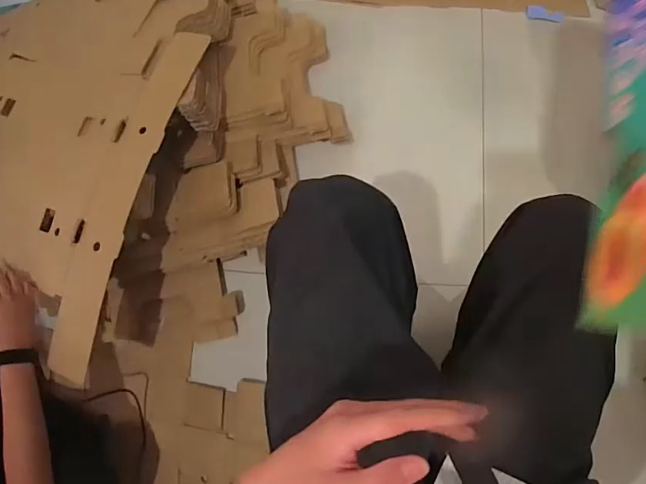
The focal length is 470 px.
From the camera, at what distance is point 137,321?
0.84 meters

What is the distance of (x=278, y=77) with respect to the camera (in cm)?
87.7

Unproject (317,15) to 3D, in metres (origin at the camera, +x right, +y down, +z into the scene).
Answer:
(-0.036, -0.495, 0.963)

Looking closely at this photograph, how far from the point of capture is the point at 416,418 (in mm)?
265

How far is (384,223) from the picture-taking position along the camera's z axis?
17.00 inches

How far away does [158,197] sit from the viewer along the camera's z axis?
0.83m

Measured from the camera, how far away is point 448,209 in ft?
2.75

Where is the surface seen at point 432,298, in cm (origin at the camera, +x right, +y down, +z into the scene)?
(18.5, 9.8, 79.2)

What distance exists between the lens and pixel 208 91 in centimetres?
80.1

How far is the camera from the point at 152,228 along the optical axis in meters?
0.83

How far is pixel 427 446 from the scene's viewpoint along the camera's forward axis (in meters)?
0.41
